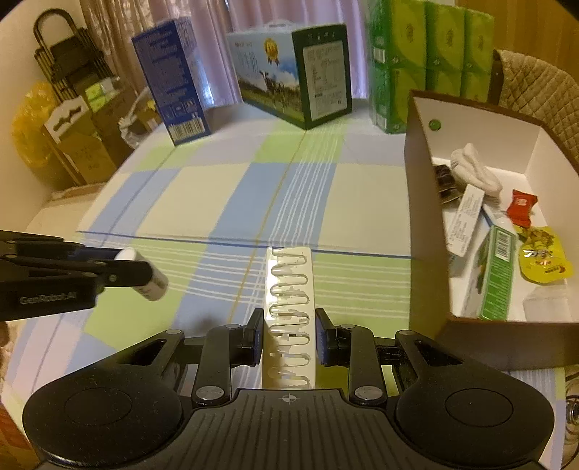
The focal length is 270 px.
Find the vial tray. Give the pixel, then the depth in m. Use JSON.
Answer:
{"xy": [289, 307], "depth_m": 0.133}

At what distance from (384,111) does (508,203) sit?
0.27m

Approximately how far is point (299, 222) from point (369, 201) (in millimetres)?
101

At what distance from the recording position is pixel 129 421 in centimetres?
4.2

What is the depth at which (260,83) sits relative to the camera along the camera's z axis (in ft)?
1.68

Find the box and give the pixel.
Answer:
(426, 231)

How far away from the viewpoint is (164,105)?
0.47 metres

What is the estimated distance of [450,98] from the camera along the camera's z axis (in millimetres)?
296

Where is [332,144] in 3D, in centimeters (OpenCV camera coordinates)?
(7.7, -18.6, 44.9)

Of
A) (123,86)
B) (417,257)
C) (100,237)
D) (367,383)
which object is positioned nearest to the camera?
(367,383)

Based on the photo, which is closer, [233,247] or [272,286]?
[272,286]

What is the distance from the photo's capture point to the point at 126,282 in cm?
16.3

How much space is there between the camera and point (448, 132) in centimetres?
34.1

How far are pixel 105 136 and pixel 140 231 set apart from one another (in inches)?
36.04

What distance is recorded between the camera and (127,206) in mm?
444

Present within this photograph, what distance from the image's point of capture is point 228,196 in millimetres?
405

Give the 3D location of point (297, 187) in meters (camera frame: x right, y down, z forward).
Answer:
(0.012, -0.092, 0.391)

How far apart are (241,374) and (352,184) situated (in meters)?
0.29

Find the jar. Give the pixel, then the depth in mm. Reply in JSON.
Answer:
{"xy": [155, 291], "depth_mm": 197}

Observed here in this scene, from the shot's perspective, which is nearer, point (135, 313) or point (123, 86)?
point (135, 313)
